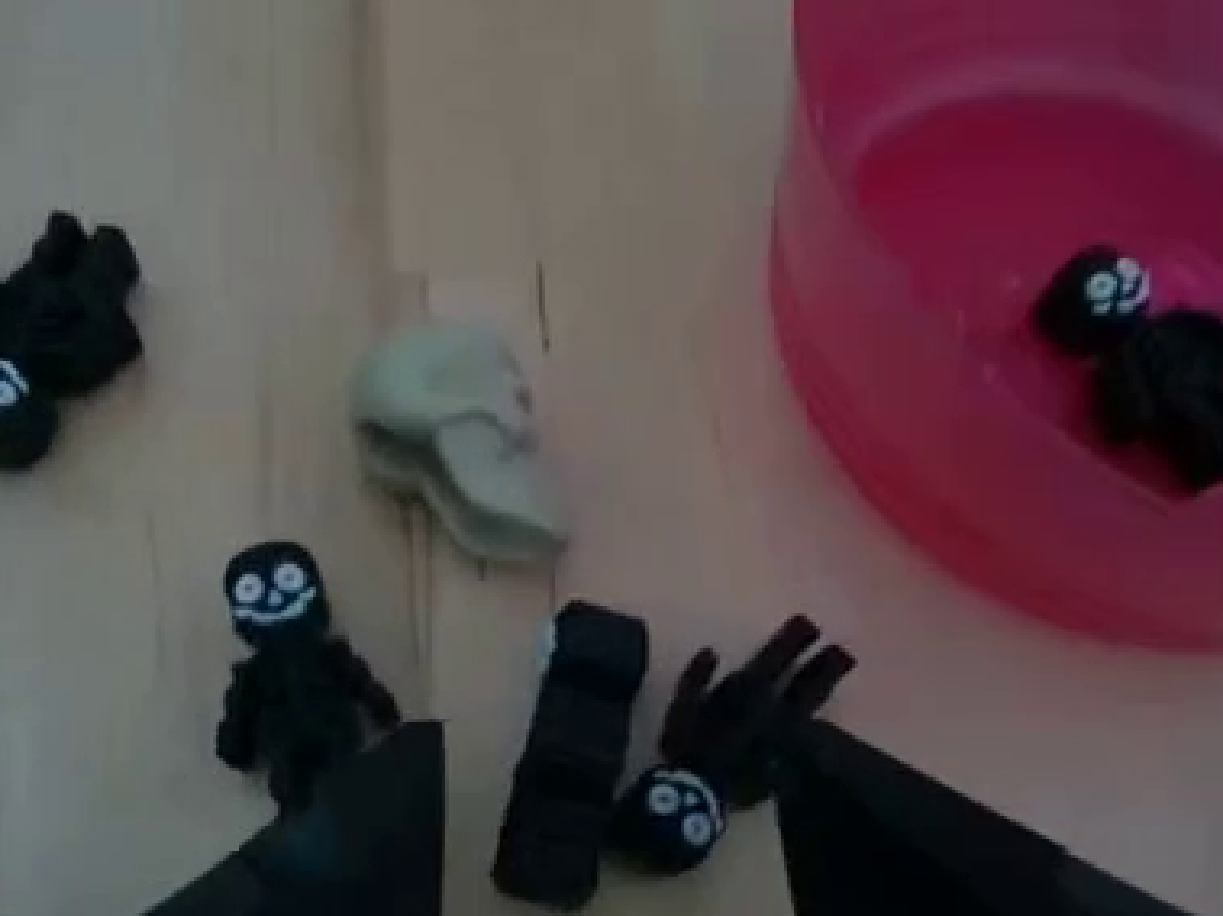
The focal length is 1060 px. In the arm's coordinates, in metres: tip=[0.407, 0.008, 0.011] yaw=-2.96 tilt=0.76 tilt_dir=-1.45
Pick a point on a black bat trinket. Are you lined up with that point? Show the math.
Black bat trinket: at (643, 775)
Where the gripper would land, going straight down: (601, 777)
Error right in the image ≈ 0.007 m
Error up in the image ≈ 0.003 m
Image right, in the arm's axes = (cos(yaw), sin(yaw)) = (cos(-2.96), sin(-2.96)) = (-0.984, -0.181)
Image up, in the arm's axes = (-sin(yaw), cos(yaw)) = (0.181, -0.984)
Move = error right · image right + error up · image up = 0.007 · (-0.984, -0.181) + 0.003 · (0.181, -0.984) = (-0.006, -0.004) m
Target = tip + move = (0.407, 0.008) + (-0.006, -0.004) = (0.401, 0.004) m
Length of the move = √((-0.006)² + (-0.004)²) = 0.007 m
Lined up (within 0.02 m)? 0.007 < 0.02, so yes
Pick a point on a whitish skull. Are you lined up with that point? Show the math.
Whitish skull: at (469, 437)
Where the gripper would land, going straight down: (601, 777)
Error right in the image ≈ -0.015 m
Error up in the image ≈ 0.039 m
Image right, in the arm's axes = (cos(yaw), sin(yaw)) = (cos(-2.96), sin(-2.96)) = (-0.984, -0.181)
Image up, in the arm's axes = (-sin(yaw), cos(yaw)) = (0.181, -0.984)
Move = error right · image right + error up · image up = -0.015 · (-0.984, -0.181) + 0.039 · (0.181, -0.984) = (0.022, -0.036) m
Target = tip + move = (0.407, 0.008) + (0.022, -0.036) = (0.429, -0.028) m
Length of the move = √(0.022² + (-0.036)²) = 0.042 m
Lined up (within 0.02 m)? 0.042 ≥ 0.02, so no
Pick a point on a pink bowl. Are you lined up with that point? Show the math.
Pink bowl: at (1143, 324)
Where the gripper would land, going straight down: (601, 777)
Error right in the image ≈ 0.073 m
Error up in the image ≈ 0.060 m
Image right, in the arm's axes = (cos(yaw), sin(yaw)) = (cos(-2.96), sin(-2.96)) = (-0.984, -0.181)
Image up, in the arm's axes = (-sin(yaw), cos(yaw)) = (0.181, -0.984)
Move = error right · image right + error up · image up = 0.073 · (-0.984, -0.181) + 0.060 · (0.181, -0.984) = (-0.061, -0.072) m
Target = tip + move = (0.407, 0.008) + (-0.061, -0.072) = (0.346, -0.064) m
Length of the move = √((-0.061)² + (-0.072)²) = 0.094 m
Lined up (within 0.02 m)? 0.094 ≥ 0.02, so no
